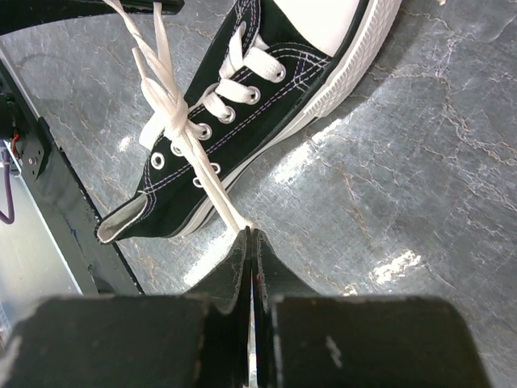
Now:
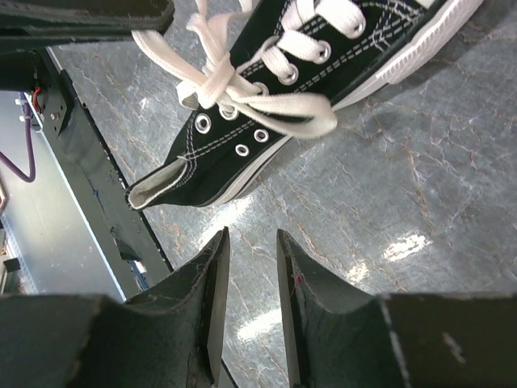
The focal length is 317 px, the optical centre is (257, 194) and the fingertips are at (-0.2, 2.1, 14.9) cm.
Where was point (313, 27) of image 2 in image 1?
[242, 75]
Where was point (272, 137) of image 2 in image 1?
[224, 169]
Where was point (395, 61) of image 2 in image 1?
[316, 99]
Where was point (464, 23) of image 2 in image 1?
[369, 66]
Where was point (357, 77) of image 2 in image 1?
[287, 113]
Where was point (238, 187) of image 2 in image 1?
[202, 217]
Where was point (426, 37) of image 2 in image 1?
[336, 79]
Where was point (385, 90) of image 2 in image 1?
[318, 122]
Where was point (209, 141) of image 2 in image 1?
[165, 175]
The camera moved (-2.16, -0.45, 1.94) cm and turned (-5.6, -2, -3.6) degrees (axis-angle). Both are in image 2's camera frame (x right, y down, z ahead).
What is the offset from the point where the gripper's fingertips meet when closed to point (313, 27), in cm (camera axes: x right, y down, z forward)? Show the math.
Match in image 1: (242, 75)
Lens distortion: small
Without the rotation = (242, 75) rotated by (5.6, 2, 3.6) degrees = (261, 38)
Disparity in x = 261 - 313 = -52 px
Pixels from centre = 261 - 257 = 4 px
Depth = (focal length × move right - pixels from centre × move ahead) / disparity = (317 × (-2.16) - 4 × 1.94) / (-52) = (-684.72 - 7.76) / (-52) = -692.48 / (-52) = 13.3 cm
Right of the camera = (x - centre x) × depth / focal length = (313 - 257) × 13.3 / 317 = 2.3 cm
Down from the camera = (y - centre y) × depth / focal length = (27 - 194) × 13.3 / 317 = -7.0 cm
Offset = (right, down, depth) - fingertips = (2.3, -7.0, 13.3) - (-0.2, 2.1, 14.9) = (2.5, -9.1, -1.6) cm
Between the fingers? no
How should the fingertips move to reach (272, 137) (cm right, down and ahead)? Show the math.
Match in image 1: (224, 169)
Lens distortion: small
Without the rotation = (224, 169) rotated by (5.6, 2, 3.6) degrees = (237, 136)
Disparity in x = 237 - 272 = -35 px
Pixels from centre = 237 - 257 = -20 px
Depth = (focal length × move right - pixels from centre × move ahead) / disparity = (317 × (-2.16) - (-20) × 1.94) / (-35) = (-684.72 - (-38.8)) / (-35) = -645.92 / (-35) = 18.5 cm
Right of the camera = (x - centre x) × depth / focal length = (272 - 257) × 18.5 / 317 = 0.9 cm
Down from the camera = (y - centre y) × depth / focal length = (137 - 194) × 18.5 / 317 = -3.3 cm
Offset = (right, down, depth) - fingertips = (0.9, -3.3, 18.5) - (-0.2, 2.1, 14.9) = (1.1, -5.4, 3.6) cm
Between the fingers? no
